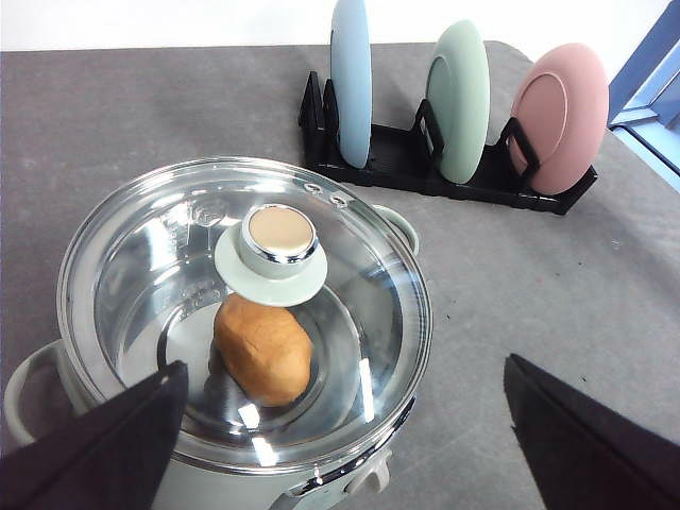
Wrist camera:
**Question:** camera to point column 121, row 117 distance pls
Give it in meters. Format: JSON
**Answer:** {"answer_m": 0.593}

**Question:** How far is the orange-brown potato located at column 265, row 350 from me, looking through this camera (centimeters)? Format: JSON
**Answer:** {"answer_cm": 34.3}

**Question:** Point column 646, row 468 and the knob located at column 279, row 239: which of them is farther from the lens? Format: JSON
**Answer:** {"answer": "knob located at column 279, row 239"}

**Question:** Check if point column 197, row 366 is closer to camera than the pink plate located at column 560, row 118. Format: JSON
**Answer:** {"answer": true}

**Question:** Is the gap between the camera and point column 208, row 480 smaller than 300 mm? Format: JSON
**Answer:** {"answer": true}

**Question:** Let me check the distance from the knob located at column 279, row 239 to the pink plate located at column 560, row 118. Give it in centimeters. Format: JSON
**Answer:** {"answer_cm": 48.6}

